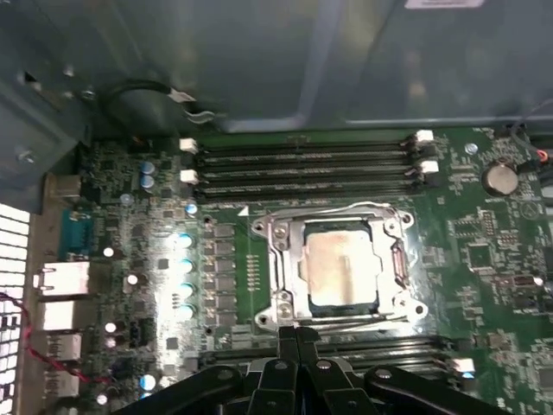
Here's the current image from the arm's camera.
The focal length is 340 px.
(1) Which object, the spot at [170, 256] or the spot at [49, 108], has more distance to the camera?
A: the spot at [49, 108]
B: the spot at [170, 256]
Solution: B
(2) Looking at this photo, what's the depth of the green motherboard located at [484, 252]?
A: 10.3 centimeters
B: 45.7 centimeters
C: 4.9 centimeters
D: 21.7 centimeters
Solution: D
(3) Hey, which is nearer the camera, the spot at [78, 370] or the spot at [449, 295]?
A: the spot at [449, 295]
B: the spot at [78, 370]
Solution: B
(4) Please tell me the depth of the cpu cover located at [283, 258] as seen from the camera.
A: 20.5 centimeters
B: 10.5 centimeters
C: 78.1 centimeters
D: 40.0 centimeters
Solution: A
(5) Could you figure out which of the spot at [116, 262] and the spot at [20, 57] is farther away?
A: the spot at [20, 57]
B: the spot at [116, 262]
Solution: B
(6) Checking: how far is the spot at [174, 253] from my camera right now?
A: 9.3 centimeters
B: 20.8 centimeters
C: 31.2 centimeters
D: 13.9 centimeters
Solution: B
